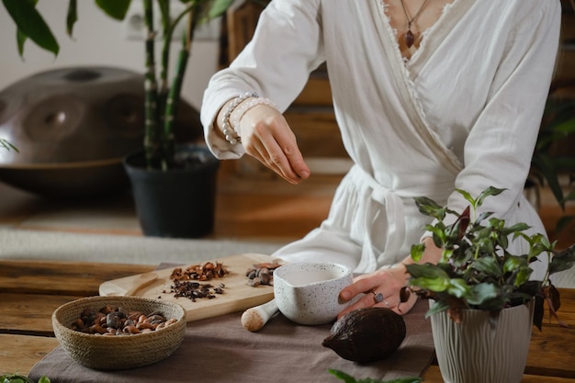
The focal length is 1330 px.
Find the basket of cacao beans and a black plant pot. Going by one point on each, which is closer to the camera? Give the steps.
Basket of cacao beans: pixel (118, 331), depth ≈ 176.1 cm
Black plant pot: pixel (174, 196), depth ≈ 370.6 cm
Comparison: 176.1 < 370.6
Answer: basket of cacao beans
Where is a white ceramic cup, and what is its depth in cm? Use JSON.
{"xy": [310, 291], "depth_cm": 183.8}
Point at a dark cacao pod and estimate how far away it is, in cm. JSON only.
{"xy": [366, 334], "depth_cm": 172.6}
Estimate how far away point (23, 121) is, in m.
4.042
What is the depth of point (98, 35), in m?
4.720
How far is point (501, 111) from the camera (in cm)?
215.1
